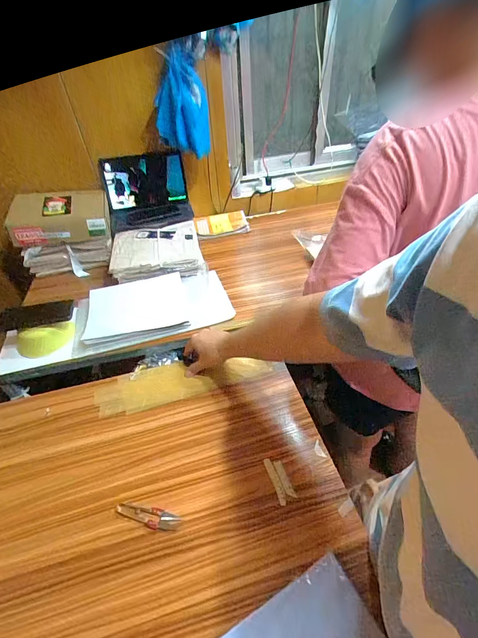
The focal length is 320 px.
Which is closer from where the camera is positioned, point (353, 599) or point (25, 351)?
point (353, 599)

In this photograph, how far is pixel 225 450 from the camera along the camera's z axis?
1.876 feet

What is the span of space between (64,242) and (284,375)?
0.744 m

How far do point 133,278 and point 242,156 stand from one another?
613 mm

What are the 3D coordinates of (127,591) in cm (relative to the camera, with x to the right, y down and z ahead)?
(-15.2, 36.9, 43.4)

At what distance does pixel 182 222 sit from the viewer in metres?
1.008

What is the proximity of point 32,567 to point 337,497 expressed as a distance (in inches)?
18.11

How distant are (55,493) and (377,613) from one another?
0.504 metres

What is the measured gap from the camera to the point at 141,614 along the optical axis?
416mm

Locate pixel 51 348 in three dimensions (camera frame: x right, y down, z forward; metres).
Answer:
(-0.442, 0.068, 0.753)

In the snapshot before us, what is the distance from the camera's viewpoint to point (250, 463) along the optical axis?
1.815 feet

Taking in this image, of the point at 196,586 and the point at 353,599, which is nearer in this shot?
the point at 353,599

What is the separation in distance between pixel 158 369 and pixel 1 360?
0.365 m

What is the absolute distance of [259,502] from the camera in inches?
19.86

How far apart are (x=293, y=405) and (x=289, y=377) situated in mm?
65

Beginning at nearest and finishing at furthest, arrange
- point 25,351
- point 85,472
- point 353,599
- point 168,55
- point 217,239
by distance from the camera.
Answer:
point 353,599 < point 85,472 < point 25,351 < point 168,55 < point 217,239

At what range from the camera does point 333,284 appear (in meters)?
0.520

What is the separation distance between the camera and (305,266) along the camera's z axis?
0.974m

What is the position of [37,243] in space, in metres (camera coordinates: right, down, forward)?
(-0.576, -0.216, 0.918)

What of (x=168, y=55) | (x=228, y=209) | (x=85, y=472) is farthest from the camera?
(x=228, y=209)

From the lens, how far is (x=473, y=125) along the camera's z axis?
40.3 centimetres

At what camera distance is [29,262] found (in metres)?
0.951

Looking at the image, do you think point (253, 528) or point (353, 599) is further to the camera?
point (253, 528)
